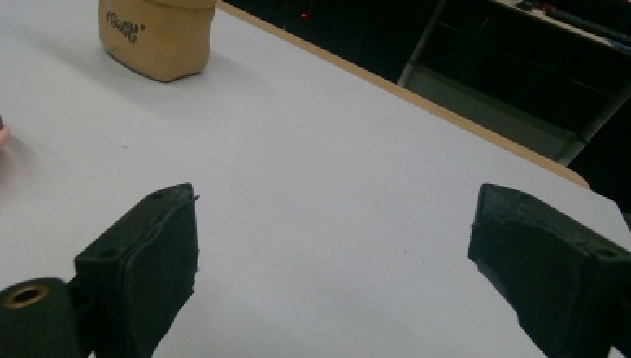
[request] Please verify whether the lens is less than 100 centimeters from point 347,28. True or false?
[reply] false
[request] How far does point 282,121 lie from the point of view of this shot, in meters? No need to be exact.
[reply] Seen from the camera, point 282,121 lies at a depth of 0.28 meters.
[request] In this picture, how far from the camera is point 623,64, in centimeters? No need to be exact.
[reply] Along the camera's viewing axis, point 623,64 is 87 centimeters out.
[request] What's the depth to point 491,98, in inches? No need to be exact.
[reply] The estimated depth of point 491,98 from the camera is 61 inches.
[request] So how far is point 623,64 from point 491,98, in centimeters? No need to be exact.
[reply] Going straight from point 623,64 to point 491,98 covers 69 centimeters.
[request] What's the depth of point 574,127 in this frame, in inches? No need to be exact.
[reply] In camera coordinates, point 574,127 has a depth of 57 inches.
